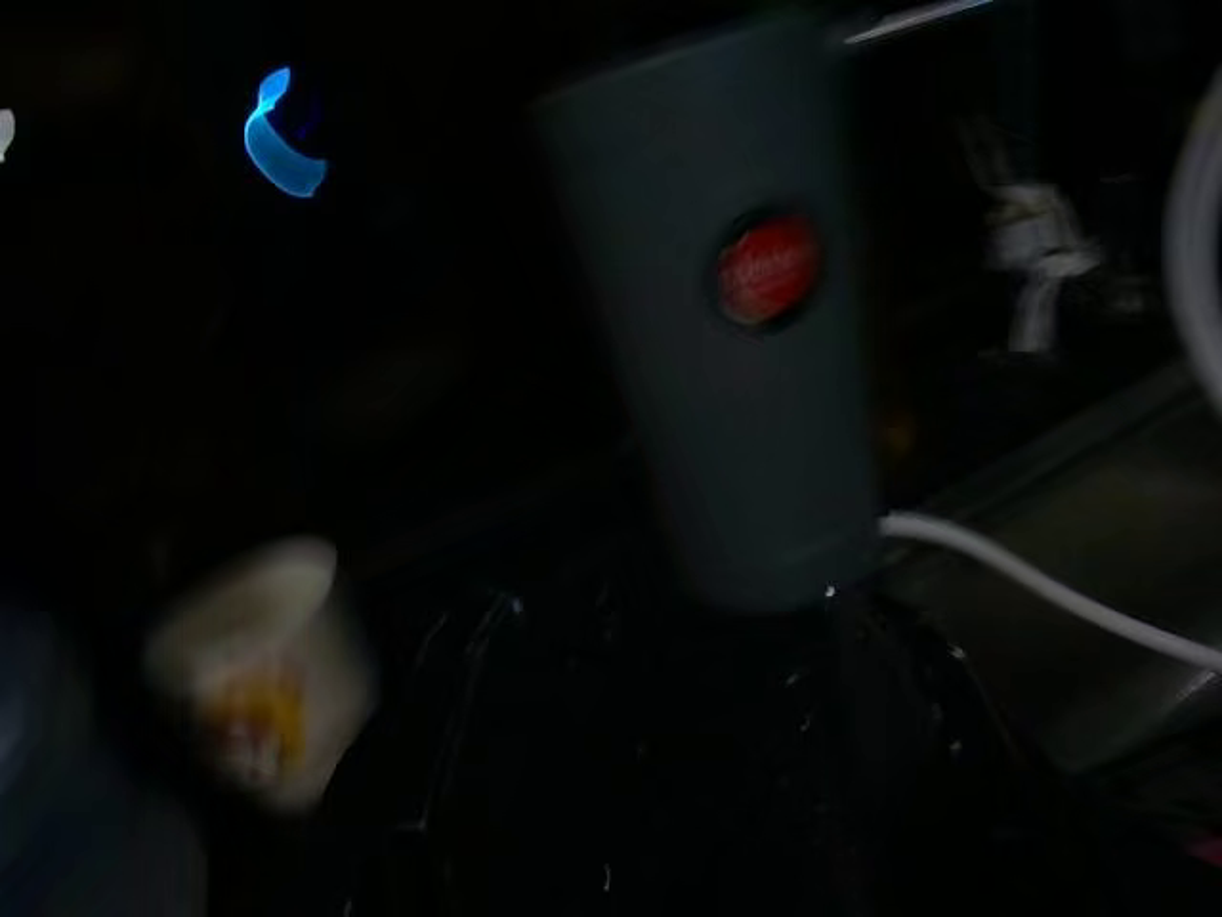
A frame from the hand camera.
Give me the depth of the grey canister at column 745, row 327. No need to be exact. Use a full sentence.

The grey canister at column 745, row 327 lies at roughly 30 centimeters from the camera.

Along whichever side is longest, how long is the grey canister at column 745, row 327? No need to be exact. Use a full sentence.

A ruler laid along the grey canister at column 745, row 327 would read about 24 centimeters.

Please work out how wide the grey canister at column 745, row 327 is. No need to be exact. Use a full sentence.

To grasp the grey canister at column 745, row 327, the gripper must open about 10 centimeters.

